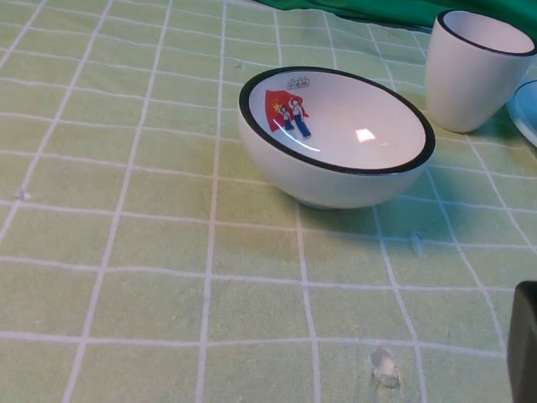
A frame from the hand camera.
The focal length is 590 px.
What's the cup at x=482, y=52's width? 6.9 centimetres
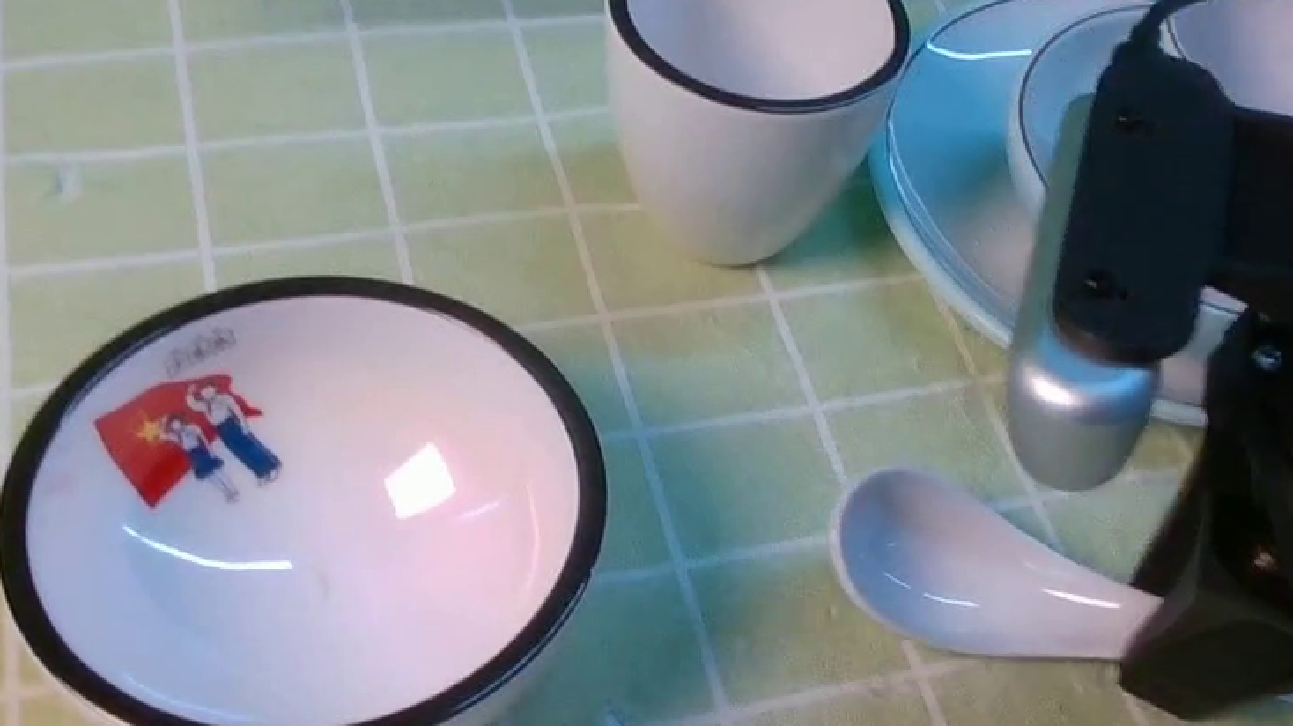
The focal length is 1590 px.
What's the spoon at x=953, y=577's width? 3.3 centimetres
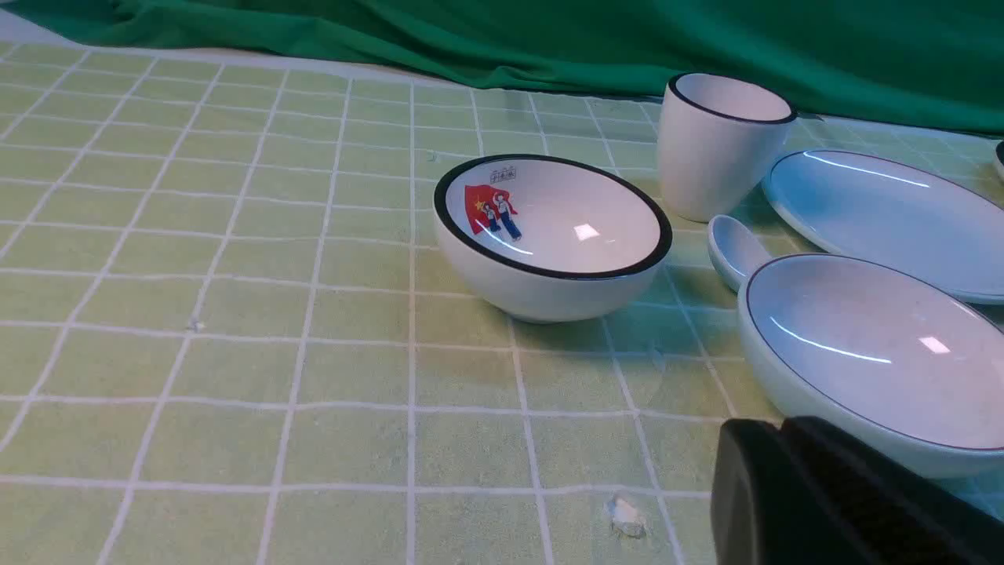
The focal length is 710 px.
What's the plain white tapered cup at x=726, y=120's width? 6.8 centimetres
